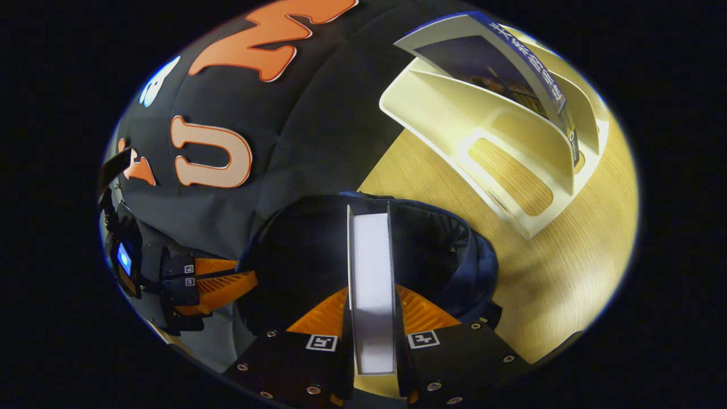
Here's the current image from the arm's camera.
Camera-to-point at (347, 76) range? The camera is 31.0 cm from the point at (347, 76).
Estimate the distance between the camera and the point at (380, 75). It's roughly 32.4 cm from the lens.
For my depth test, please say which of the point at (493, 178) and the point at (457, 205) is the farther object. It's the point at (457, 205).
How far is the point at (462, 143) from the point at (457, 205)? Best guess: 12.7 cm.
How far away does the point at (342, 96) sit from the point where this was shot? About 35.6 cm from the camera.
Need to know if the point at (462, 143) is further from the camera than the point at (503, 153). Yes
